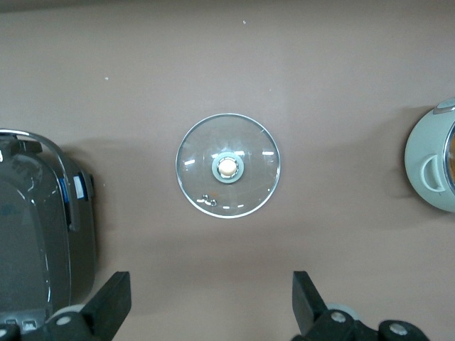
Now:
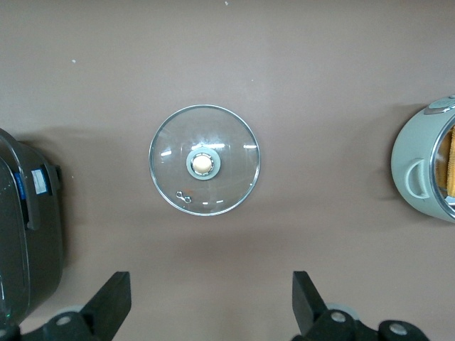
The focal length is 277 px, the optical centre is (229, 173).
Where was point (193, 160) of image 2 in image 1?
[218, 164]
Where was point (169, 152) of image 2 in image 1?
[195, 158]
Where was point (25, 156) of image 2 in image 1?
[67, 164]
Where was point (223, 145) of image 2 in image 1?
[245, 150]
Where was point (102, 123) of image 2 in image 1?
[132, 134]
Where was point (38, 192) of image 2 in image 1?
[78, 196]
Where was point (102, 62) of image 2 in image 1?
[132, 78]
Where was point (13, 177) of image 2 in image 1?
[58, 182]
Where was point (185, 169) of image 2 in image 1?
[211, 173]
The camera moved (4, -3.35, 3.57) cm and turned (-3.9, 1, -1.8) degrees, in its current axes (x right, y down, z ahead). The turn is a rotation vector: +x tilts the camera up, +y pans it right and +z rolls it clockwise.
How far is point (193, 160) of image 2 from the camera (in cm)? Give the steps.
Match in image 1: (218, 164)
Lens distortion: small
Without the rotation = (218, 164) rotated by (3.9, -1, 1.8) degrees = (214, 145)
Disparity in x = 214 - 193 = 21 px
Pixels from centre = 214 - 229 = -15 px
Depth = (focal length * move right - pixels from centre * move ahead) / disparity = (277 * 4 - (-15) * 3.57) / 21 = (1108 - (-53.55)) / 21 = 1161.55 / 21 = 55.3 cm
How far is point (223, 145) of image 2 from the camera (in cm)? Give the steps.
Match in image 1: (245, 150)
Lens distortion: small
Without the rotation = (245, 150) rotated by (3.9, -1, 1.8) degrees = (241, 131)
Disparity in x = 241 - 223 = 18 px
Pixels from centre = 241 - 229 = 12 px
Depth = (focal length * move right - pixels from centre * move ahead) / disparity = (277 * 4 - 12 * 3.57) / 18 = (1108 - 42.84) / 18 = 1065.16 / 18 = 59.2 cm
